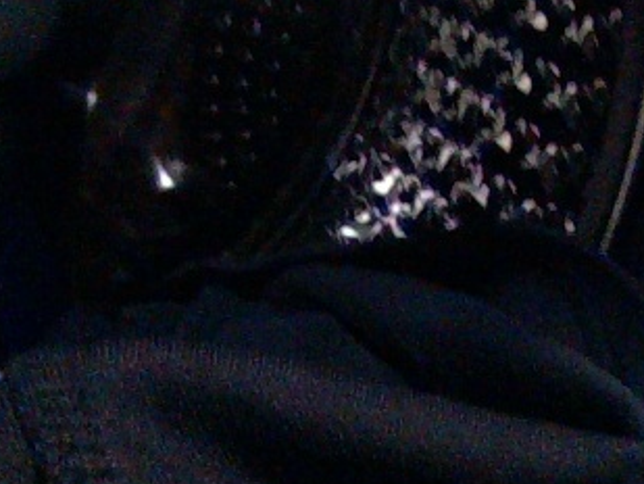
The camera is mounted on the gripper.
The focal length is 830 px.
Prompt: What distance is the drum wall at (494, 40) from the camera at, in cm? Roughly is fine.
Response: 47 cm

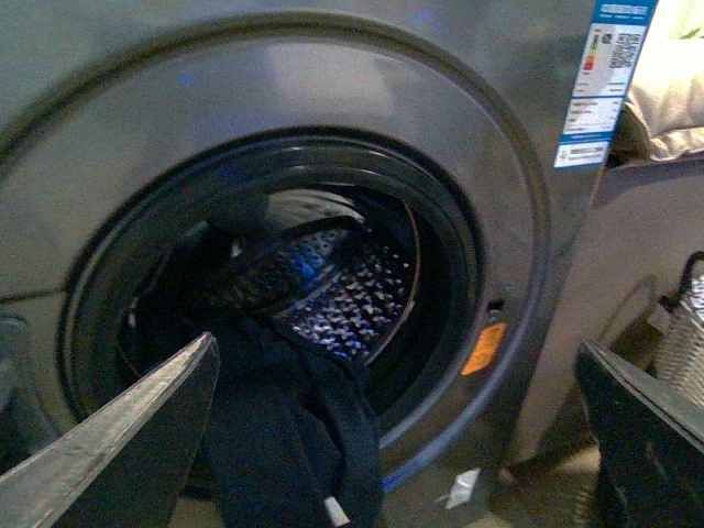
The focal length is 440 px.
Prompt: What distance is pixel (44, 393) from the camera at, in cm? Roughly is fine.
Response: 30 cm

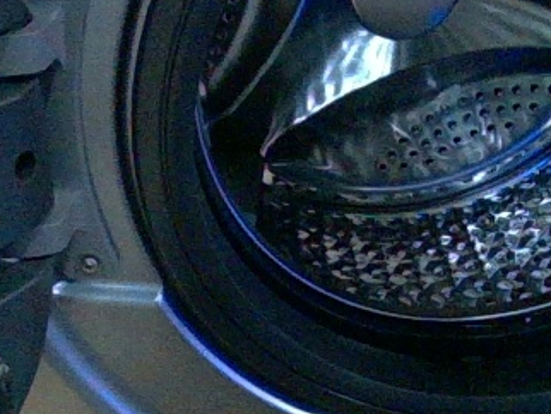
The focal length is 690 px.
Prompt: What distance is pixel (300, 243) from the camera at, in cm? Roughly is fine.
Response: 74 cm

